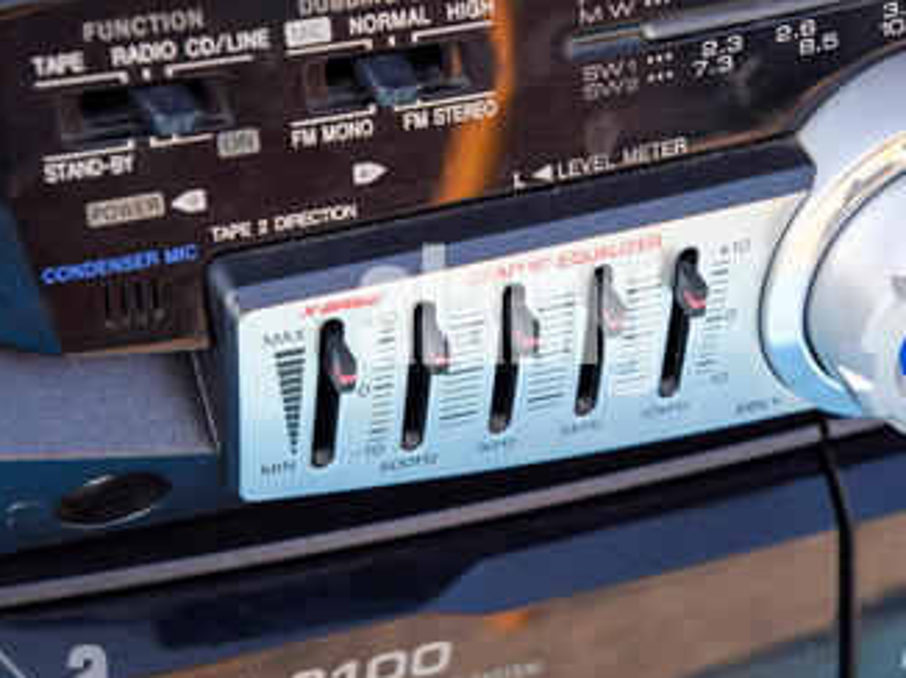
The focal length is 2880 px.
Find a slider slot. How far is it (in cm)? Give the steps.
Location: (682, 318)
Edges: (668, 395), (693, 248)
Apparent size = sqrt((693 - 668)^2 + (395 - 248)^2) = 149 px
Real size: about 2.2 cm
Distance from the camera = focal length * real size / apparent size = 2880 * 2.2 / 149 = 42.5 cm
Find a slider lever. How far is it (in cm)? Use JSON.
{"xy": [521, 326], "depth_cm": 41.9}
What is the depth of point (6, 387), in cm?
41.1
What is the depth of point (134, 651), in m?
0.446
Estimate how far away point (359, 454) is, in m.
0.428
